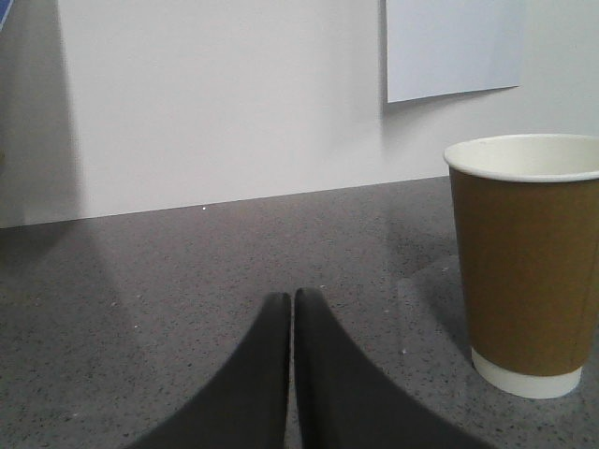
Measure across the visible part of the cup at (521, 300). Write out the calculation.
True size ~ 14.6 cm
Opposite edges: (521, 135), (521, 396)
Size in pixels = 396 - 135 = 261 px
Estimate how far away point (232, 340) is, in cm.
32.7
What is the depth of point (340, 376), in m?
0.078
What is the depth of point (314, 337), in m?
0.091
